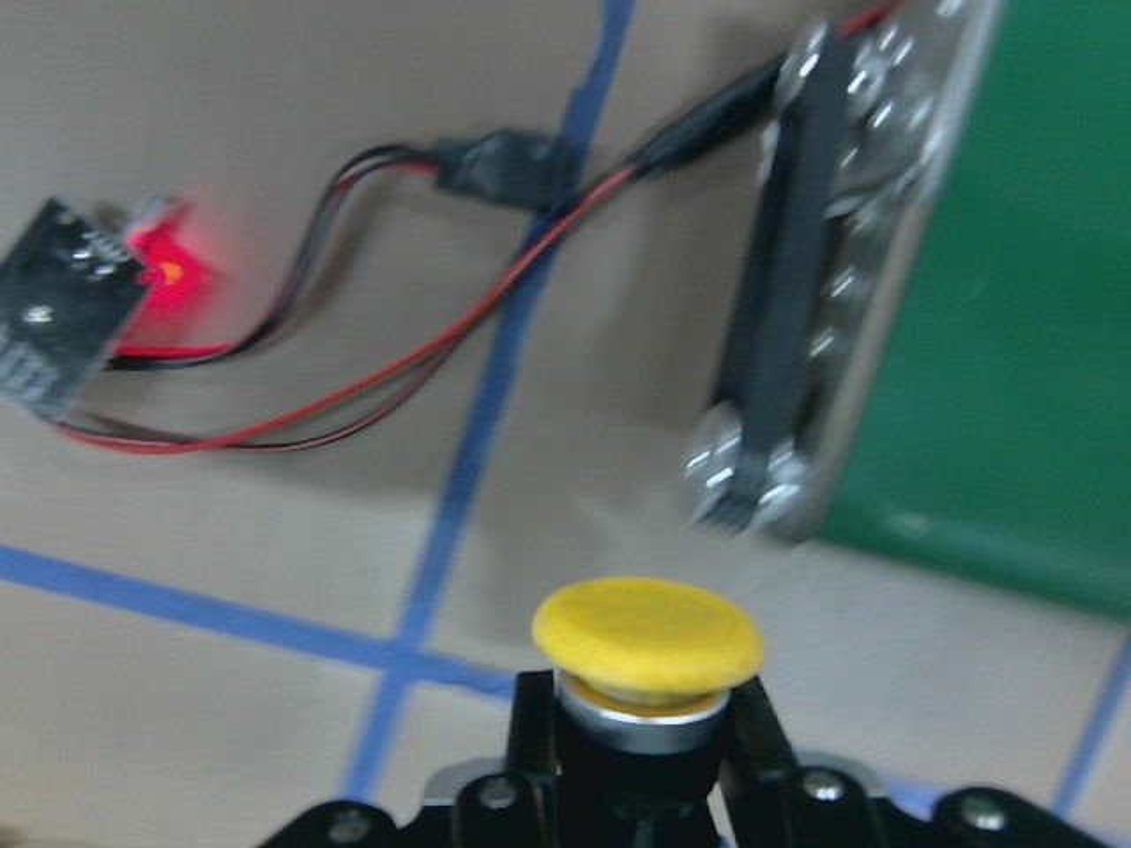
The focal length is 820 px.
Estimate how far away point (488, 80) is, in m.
0.235
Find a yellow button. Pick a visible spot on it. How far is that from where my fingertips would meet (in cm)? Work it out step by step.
Where the fingertips would meet: pixel (633, 721), depth ≈ 16.0 cm
Yellow button: pixel (654, 643), depth ≈ 13.9 cm
Forward = object depth - fingertip depth = 13.9 - 16.0 = -2.1 cm
Right of the fingertips ≈ 0.2 cm
Down from the fingertips ≈ -2.1 cm
Distance = √(forward² + right² + down²) = √((-2.1)² + 0.2² + (-2.1)²) = 3.0 cm
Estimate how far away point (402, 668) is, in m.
0.257
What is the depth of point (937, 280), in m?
0.184
